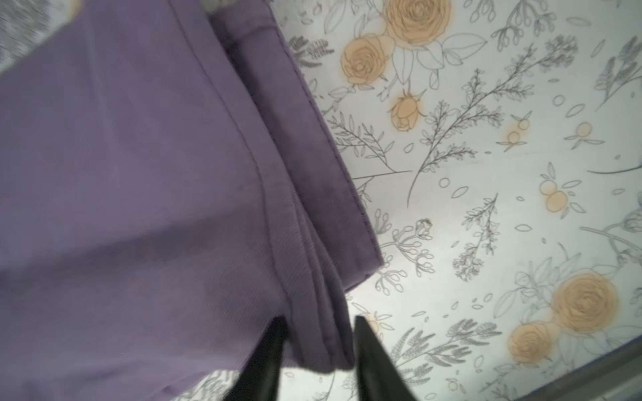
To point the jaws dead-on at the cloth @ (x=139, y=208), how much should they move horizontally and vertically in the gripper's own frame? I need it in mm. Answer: It's 93 millimeters to the left and 33 millimeters up.
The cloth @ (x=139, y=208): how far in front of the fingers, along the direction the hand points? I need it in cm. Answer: Roughly 3.8 centimeters.
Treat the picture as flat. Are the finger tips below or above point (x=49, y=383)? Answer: The finger tips appear above point (x=49, y=383) in the picture.
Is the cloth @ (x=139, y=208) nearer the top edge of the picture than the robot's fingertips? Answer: Yes.
